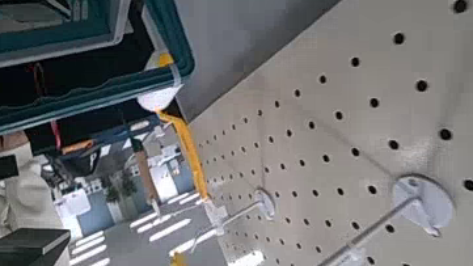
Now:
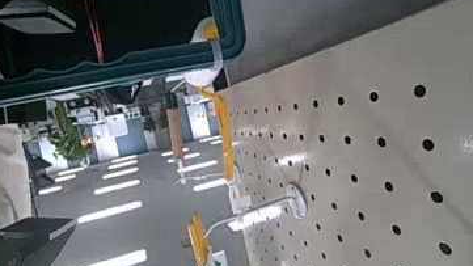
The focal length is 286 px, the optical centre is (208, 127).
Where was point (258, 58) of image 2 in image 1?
[209, 93]
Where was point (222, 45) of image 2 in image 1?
[178, 67]
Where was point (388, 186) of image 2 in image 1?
[325, 158]
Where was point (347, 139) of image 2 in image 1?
[289, 132]
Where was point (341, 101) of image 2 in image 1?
[277, 104]
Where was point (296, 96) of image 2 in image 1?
[244, 111]
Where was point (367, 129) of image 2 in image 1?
[299, 119]
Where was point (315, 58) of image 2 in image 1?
[251, 77]
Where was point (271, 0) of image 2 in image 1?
[210, 45]
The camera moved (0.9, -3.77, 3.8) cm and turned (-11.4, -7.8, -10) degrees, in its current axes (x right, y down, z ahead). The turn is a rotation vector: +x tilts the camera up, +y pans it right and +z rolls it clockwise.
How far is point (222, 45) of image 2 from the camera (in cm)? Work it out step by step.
In image 1: (178, 67)
Lens distortion: small
Corrected for the turn = (178, 67) rotated by (11.4, 7.8, 10) degrees = (233, 3)
Shift in y = 3 - 45 = -42 px
Pixels from centre = 3 - 127 = -124 px
Depth = (focal length * move down - pixels from centre * move ahead) / shift = (286 * (-3.77) - (-124) * 3.8) / (-42) = (-1078.22 - (-471.2)) / (-42) = -607.02 / (-42) = 14.5 cm
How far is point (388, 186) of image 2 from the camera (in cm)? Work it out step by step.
In image 1: (325, 158)
Lens distortion: small
Corrected for the turn = (325, 158) rotated by (11.4, 7.8, 10) degrees = (369, 126)
Shift in y = 126 - 186 = -60 px
Pixels from centre = 126 - 127 = -1 px
Depth = (focal length * move down - pixels from centre * move ahead) / shift = (286 * (-3.77) - (-1) * 3.8) / (-60) = (-1078.22 - (-3.8)) / (-60) = -1074.42 / (-60) = 17.9 cm
